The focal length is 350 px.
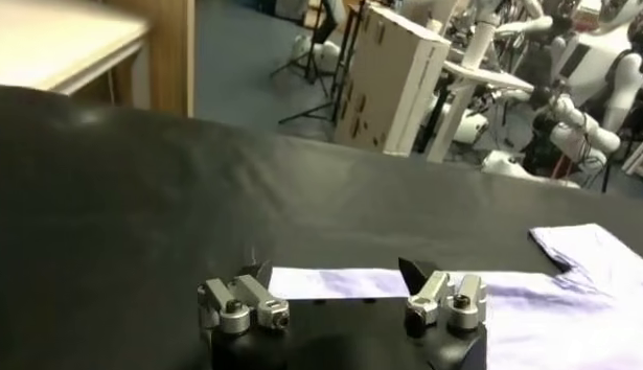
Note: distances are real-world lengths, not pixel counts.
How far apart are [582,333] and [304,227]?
0.895ft

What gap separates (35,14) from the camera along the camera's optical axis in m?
0.704

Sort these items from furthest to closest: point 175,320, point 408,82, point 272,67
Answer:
point 272,67
point 408,82
point 175,320

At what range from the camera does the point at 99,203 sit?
1.004 feet

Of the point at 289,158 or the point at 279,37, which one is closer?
the point at 289,158

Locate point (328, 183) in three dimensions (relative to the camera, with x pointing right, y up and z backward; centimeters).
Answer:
(0.9, 0.2, -42.1)

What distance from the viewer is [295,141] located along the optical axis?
0.485 metres

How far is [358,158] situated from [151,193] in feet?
0.892

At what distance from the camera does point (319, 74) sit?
133.77 inches

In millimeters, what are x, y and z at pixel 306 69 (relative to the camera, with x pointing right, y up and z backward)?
(-141, 1114, -3313)

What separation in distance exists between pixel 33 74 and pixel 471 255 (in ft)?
2.083

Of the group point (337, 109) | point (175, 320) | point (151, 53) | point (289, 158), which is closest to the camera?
point (175, 320)

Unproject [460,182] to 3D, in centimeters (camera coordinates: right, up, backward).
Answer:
(20.7, 0.4, -50.7)

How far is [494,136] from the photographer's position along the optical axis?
3.224 meters

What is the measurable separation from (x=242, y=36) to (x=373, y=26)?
3067mm

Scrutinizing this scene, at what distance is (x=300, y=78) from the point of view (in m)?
3.308

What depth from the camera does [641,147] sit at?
9.985 feet

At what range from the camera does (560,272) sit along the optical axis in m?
0.387

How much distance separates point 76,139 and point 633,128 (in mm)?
4500

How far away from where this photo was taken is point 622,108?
1.558 meters

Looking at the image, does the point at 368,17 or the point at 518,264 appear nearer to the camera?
the point at 518,264

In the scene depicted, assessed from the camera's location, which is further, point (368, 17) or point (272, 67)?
point (272, 67)

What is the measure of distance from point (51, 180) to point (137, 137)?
0.107 metres
